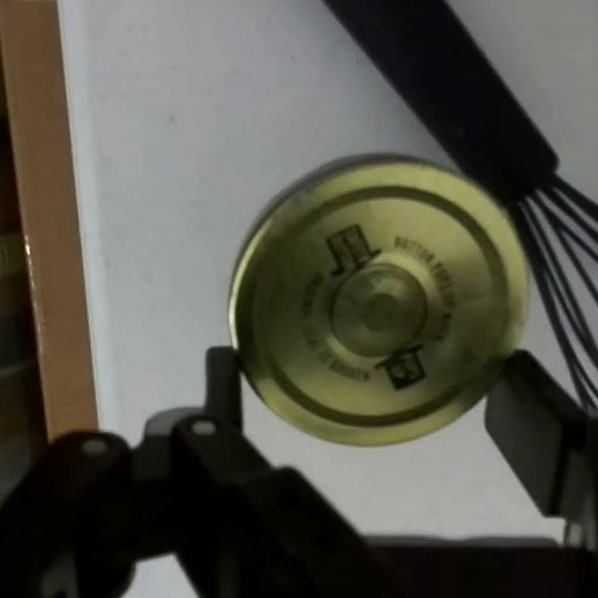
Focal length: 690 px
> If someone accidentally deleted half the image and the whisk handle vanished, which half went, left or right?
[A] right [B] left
A
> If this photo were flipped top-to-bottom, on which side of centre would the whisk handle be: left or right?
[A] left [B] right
B
